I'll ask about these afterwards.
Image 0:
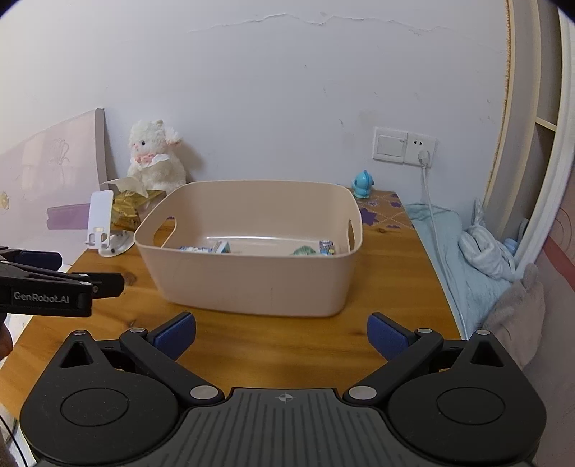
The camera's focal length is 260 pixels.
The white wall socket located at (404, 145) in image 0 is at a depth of 616mm.
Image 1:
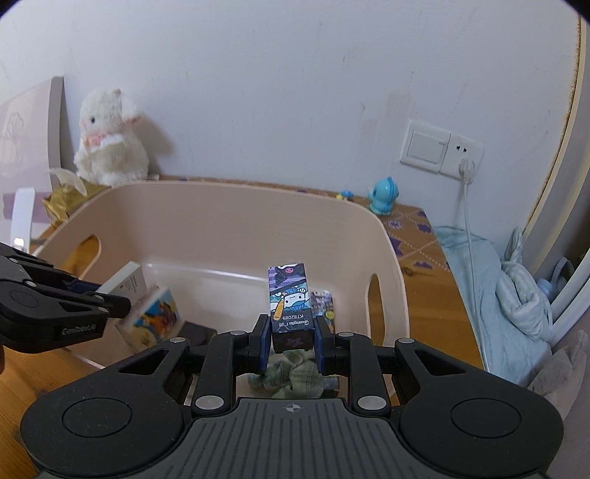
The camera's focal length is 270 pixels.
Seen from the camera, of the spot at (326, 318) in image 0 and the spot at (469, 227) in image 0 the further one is the spot at (469, 227) in image 0.
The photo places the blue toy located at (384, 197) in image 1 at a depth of 461mm.
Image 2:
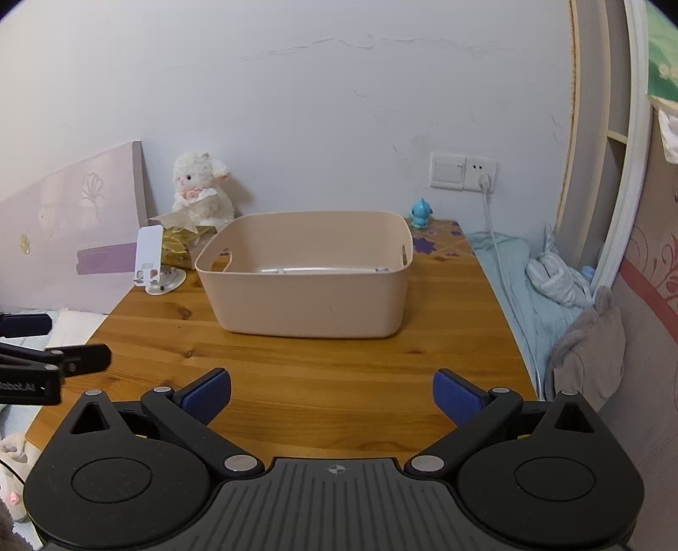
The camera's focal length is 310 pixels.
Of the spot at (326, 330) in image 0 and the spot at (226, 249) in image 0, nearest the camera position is the spot at (326, 330) in image 0.
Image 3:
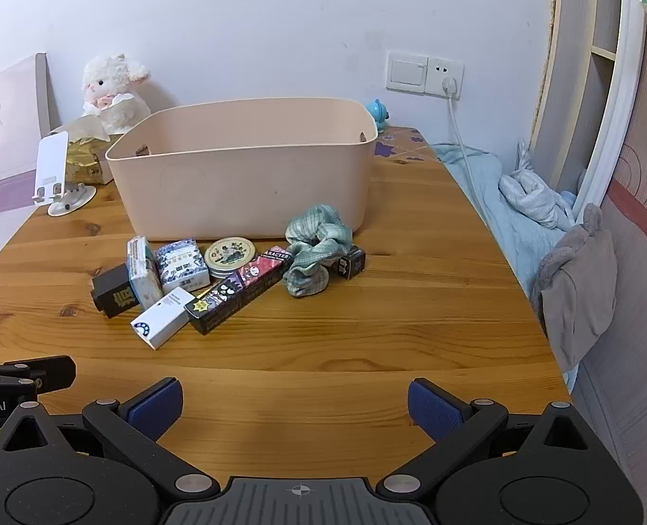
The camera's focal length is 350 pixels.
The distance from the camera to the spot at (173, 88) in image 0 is 578mm.
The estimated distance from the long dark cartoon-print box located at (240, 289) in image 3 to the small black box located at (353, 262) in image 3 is 112mm.
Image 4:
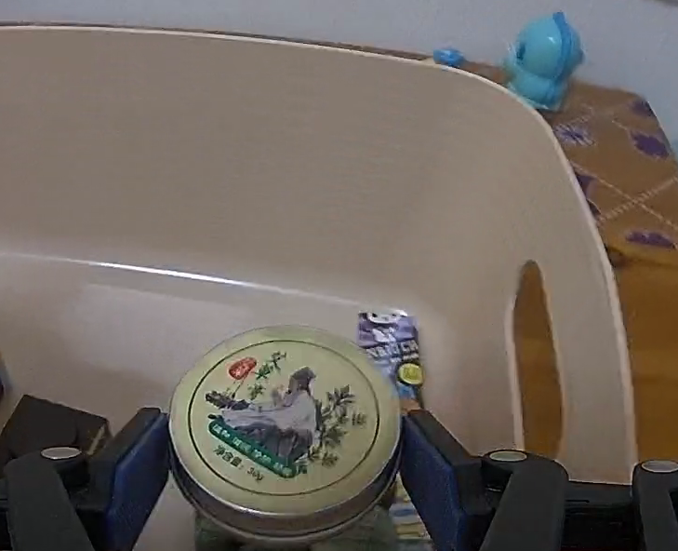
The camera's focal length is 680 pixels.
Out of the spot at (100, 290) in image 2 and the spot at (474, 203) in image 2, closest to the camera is the spot at (474, 203) in image 2.
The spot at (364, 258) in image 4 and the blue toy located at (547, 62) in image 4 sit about 239mm from each other.
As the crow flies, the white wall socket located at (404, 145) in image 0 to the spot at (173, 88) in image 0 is 632mm.
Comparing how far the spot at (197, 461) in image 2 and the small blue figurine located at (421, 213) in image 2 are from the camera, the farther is the small blue figurine located at (421, 213) in image 2.
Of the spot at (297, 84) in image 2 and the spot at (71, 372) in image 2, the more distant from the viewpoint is the spot at (297, 84) in image 2.
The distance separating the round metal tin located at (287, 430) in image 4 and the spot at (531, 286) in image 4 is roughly 130mm.
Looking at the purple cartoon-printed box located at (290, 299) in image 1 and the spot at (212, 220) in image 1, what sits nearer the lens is the purple cartoon-printed box located at (290, 299) in image 1.
